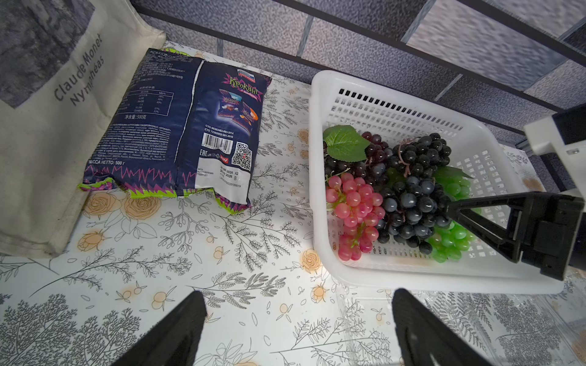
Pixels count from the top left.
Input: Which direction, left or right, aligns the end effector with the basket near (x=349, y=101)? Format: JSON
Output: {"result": "right"}
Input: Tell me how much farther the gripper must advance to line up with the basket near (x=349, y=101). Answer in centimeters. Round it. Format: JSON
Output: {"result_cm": 28}
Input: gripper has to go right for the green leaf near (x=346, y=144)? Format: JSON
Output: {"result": true}
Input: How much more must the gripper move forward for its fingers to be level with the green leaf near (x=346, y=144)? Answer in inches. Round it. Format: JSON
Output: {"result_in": 9}
